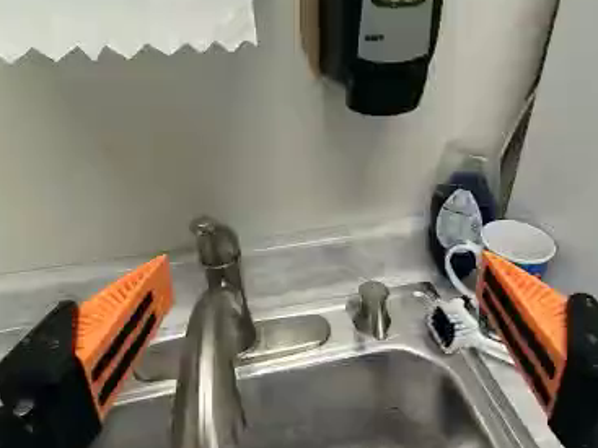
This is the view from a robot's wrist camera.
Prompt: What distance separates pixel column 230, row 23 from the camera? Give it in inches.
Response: 9.7 in from the camera.

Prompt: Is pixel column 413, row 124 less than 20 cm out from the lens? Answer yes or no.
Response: no

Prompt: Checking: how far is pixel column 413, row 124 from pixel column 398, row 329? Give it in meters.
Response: Looks like 0.297 m.

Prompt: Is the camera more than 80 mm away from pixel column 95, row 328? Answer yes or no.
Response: yes

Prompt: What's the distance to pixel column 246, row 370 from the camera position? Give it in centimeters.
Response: Estimated at 53.7 cm.

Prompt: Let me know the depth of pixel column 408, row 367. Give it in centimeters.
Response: Around 55.4 cm.

